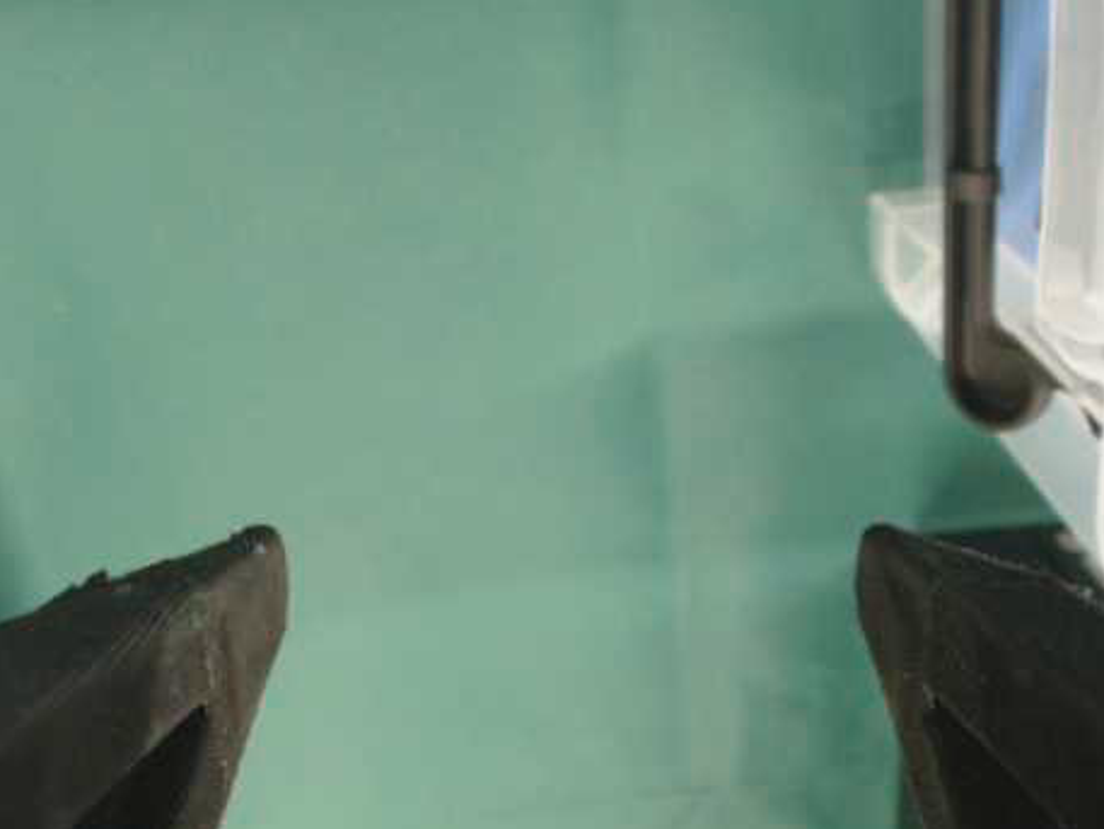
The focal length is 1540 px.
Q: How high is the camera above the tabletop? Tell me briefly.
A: It's 358 mm up.
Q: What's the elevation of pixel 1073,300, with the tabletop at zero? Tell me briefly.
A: Its height is 149 mm.
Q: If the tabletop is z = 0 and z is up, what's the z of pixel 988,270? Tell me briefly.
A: It's 92 mm up.
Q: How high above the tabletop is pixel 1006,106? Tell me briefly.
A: Its height is 91 mm.
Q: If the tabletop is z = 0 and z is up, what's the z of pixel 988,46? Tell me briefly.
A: It's 91 mm up.
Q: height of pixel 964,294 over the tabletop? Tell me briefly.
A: Its height is 91 mm.
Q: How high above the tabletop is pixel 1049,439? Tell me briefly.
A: Its height is 104 mm.
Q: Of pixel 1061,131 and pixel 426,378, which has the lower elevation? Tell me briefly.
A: It's pixel 426,378.
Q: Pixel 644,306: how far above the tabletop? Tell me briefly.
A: Its height is 0 mm.
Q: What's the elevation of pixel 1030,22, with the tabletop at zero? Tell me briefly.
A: Its height is 96 mm.
